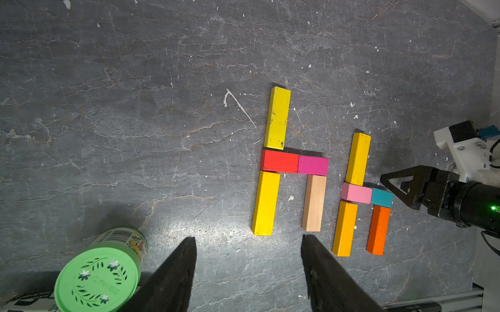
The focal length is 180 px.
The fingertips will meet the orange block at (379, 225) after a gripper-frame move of 255 mm to the right, 191 mm down and 180 mm forward.
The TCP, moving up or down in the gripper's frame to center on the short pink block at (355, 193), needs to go 123 mm down.
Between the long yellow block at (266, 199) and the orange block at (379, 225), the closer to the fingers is the long yellow block.
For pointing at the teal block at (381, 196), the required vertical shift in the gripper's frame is down.
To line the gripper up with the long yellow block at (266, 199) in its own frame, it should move 26 mm to the right and 95 mm down.
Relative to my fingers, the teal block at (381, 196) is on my right.
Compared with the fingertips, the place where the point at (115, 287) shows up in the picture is lower.
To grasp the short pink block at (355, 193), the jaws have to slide right.
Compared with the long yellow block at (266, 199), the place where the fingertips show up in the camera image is lower.
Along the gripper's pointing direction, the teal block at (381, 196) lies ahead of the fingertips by 204 mm.
